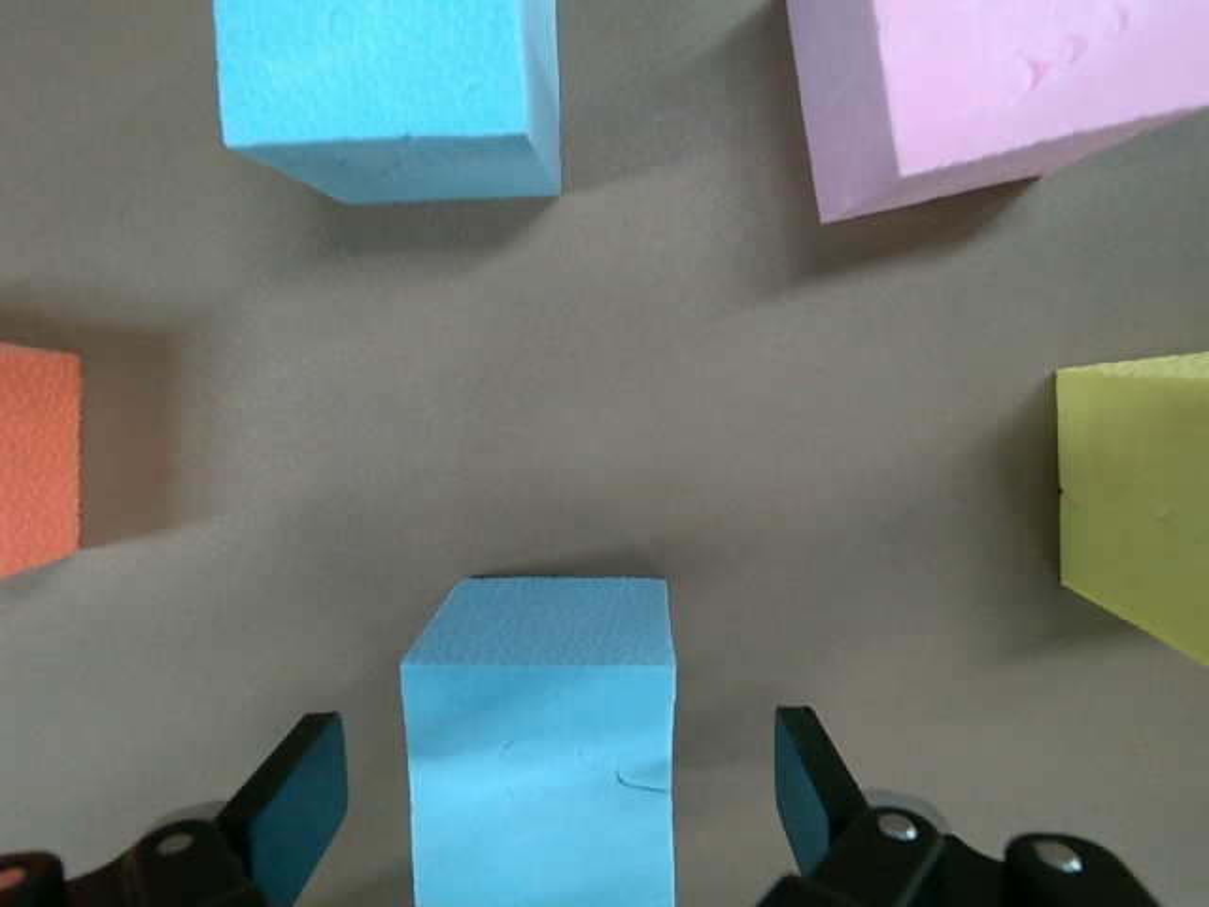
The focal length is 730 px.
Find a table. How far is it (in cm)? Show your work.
Pixel: (718, 435)
Opposite edges: (85, 453), (1053, 453)
Size in the image = 1053 - 85 = 968 px
Physical size ~ 27.7 cm
Depth = focal length * physical size / size in the image = 730 * 27.7 / 968 = 20.9 cm
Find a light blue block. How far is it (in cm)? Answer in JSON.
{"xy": [541, 745], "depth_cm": 15.3}
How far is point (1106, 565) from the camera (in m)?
0.18
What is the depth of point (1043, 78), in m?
0.13
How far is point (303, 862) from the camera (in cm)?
12.8
